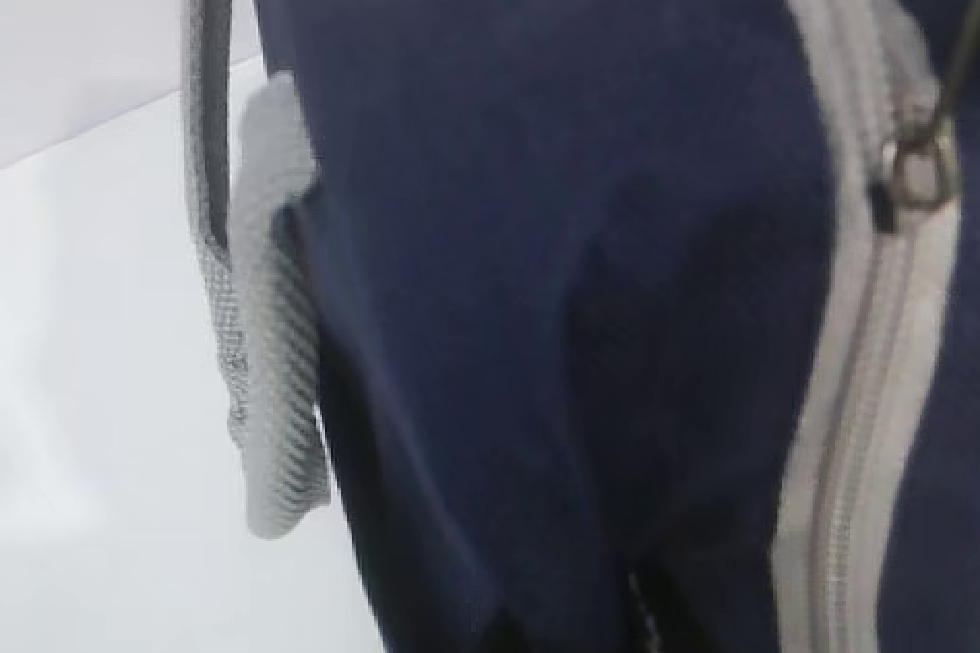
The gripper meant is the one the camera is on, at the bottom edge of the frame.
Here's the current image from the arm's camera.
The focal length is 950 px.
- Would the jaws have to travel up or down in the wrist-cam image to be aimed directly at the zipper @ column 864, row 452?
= up
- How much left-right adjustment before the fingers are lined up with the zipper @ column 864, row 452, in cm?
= right by 2.9
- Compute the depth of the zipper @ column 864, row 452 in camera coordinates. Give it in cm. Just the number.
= 10.3
